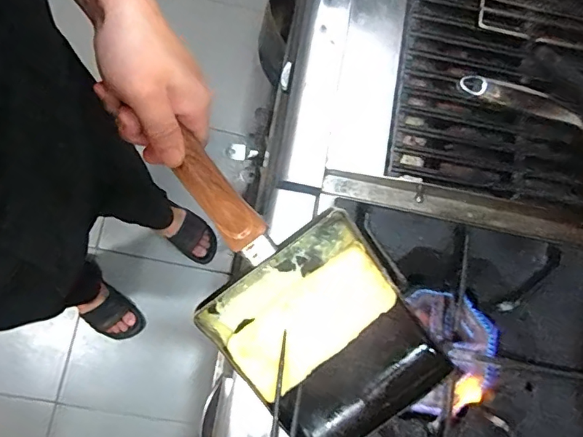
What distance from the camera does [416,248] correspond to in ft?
1.893

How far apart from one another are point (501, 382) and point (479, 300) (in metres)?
0.096

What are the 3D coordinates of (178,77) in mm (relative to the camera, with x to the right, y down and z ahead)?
(-77, -95, 328)

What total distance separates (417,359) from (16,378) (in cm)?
118.9

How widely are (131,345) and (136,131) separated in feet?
3.607

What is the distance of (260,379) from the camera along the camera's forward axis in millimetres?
416

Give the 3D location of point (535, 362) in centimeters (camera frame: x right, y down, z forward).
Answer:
(28.1, 16.6, 55.9)

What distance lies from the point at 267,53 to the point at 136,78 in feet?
2.925

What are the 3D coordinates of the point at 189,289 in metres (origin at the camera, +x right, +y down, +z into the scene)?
(-0.286, 0.199, 1.353)

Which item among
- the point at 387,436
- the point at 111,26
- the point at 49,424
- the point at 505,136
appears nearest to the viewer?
the point at 111,26

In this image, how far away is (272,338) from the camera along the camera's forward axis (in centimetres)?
42.5

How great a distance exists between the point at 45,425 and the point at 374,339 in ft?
3.677

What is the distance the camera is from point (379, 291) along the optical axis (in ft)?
1.396

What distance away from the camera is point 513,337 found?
0.573 metres

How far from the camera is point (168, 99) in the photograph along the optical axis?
32.8 centimetres

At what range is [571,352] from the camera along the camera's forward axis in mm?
553

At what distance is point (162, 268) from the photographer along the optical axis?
53.19 inches

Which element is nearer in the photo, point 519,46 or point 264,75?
point 519,46

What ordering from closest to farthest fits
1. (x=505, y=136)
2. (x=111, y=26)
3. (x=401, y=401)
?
1. (x=111, y=26)
2. (x=401, y=401)
3. (x=505, y=136)

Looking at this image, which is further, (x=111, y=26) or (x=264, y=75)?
(x=264, y=75)

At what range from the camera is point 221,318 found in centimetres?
42.9

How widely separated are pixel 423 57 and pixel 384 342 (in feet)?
1.189
